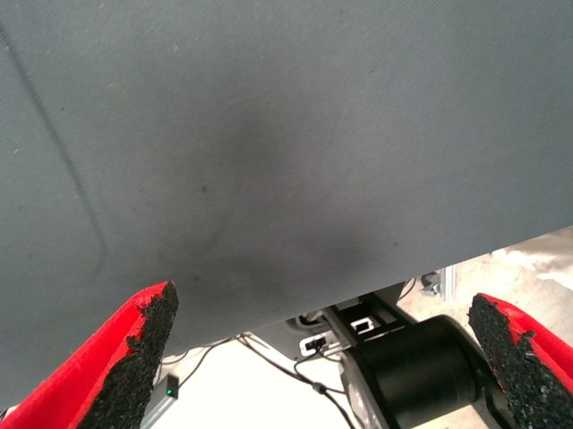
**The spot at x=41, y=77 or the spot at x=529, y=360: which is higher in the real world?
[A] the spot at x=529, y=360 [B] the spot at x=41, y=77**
[A]

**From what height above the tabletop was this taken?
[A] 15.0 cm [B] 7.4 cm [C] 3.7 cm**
[A]

